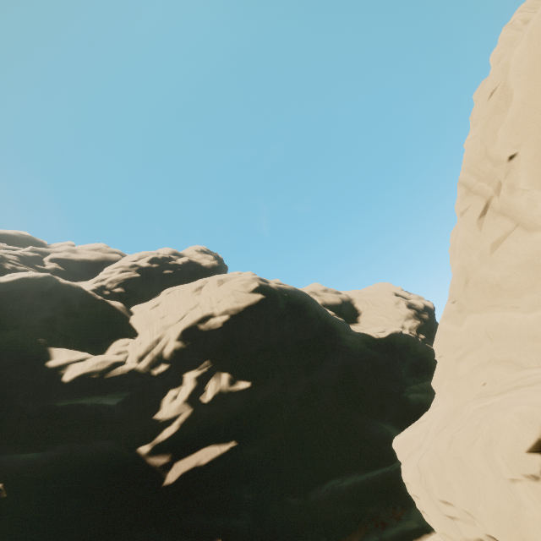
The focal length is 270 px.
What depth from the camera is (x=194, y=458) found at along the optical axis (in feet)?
86.8

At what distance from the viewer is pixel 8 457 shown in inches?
868

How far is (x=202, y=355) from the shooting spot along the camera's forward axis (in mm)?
35031

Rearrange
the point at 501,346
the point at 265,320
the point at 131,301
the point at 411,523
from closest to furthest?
the point at 501,346
the point at 411,523
the point at 265,320
the point at 131,301

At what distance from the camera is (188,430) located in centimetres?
2984

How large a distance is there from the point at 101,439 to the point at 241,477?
1485cm

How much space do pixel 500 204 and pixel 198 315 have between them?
1302 inches

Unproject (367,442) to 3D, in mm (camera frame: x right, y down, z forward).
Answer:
(11920, 21185, 33312)

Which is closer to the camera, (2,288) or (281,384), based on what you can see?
(281,384)

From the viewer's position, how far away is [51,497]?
20.7 metres

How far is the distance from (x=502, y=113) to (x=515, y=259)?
772 cm

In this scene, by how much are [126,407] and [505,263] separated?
37723mm

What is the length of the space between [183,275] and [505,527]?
60185mm

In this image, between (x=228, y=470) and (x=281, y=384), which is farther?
(x=281, y=384)

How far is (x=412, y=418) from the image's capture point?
1575 inches

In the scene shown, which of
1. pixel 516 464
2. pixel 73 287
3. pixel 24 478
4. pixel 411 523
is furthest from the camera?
pixel 73 287

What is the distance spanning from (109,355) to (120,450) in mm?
13501

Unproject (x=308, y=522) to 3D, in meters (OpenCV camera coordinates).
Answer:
(3.79, 25.40, 27.23)

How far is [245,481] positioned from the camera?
92.5ft

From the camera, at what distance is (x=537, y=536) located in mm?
7352

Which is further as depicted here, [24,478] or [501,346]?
[24,478]

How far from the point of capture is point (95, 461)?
931 inches

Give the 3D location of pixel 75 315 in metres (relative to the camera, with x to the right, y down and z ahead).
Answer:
(-30.95, 7.18, 42.97)
